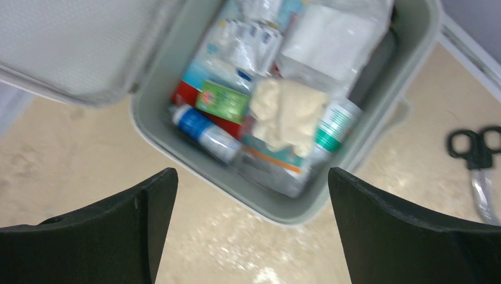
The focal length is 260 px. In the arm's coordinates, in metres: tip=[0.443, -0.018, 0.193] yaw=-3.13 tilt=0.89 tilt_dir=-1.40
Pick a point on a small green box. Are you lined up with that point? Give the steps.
Small green box: at (221, 102)
Going straight down, the gripper lands at: (277, 157)
Offset right in the image: about -0.064 m
Offset up in the image: about 0.064 m
Image right, in the arm's axes = (cos(yaw), sin(yaw)) = (cos(-3.13), sin(-3.13)) = (-1.000, -0.012)
Image up, in the arm's axes = (-sin(yaw), cos(yaw)) = (0.012, -1.000)
Move = offset right * image right + offset up * image up = -0.064 * (-1.000, -0.012) + 0.064 * (0.012, -1.000) = (0.065, -0.063) m
Target = tip + move = (0.443, -0.018) + (0.065, -0.063) = (0.508, -0.081) m
Distance to move = sqrt(0.065^2 + (-0.063)^2) = 0.091 m
Lined up (within 0.02 m)? 0.091 >= 0.02, so no
